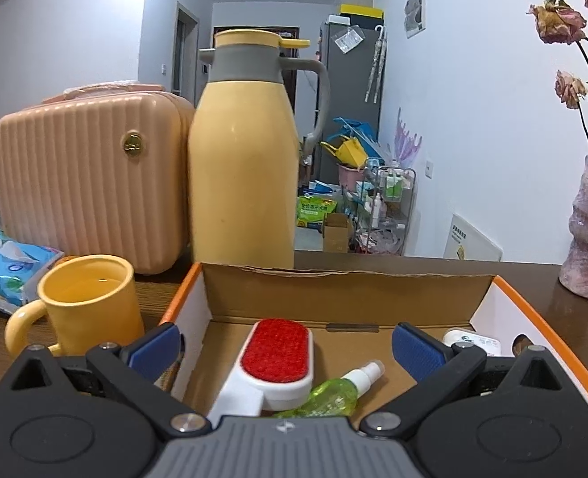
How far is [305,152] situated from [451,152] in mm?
1329

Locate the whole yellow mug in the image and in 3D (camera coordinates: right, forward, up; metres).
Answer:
[87,303], at (-0.164, 0.225, -0.051)

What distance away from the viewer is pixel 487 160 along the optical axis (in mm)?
1139

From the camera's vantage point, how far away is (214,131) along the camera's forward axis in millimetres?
349

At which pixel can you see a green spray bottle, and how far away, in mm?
(335, 394), 224 mm

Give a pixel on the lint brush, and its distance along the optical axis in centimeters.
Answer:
(276,359), 22.2 centimeters

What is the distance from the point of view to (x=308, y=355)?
240 mm

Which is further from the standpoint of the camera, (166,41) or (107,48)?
(166,41)

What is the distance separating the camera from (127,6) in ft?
6.310

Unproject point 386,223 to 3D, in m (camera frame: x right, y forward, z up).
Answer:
(0.578, 2.042, 0.099)

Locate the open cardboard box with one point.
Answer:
(346, 298)

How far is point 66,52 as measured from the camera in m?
2.009

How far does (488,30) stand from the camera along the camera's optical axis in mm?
996

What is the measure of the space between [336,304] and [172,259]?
0.211 meters

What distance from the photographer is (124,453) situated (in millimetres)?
44

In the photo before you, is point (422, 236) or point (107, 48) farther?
point (107, 48)

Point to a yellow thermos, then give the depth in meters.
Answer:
[243,160], 0.358 meters

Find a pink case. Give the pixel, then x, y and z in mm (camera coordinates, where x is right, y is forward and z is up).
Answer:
(87, 178), at (-250, 345, 75)

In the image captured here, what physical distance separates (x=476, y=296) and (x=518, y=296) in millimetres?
60

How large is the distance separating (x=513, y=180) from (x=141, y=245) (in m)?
1.142

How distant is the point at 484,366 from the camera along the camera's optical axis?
8.5cm

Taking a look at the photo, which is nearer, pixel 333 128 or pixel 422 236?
pixel 422 236

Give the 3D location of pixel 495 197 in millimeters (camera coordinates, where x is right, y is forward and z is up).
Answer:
(759, 1084, 156)
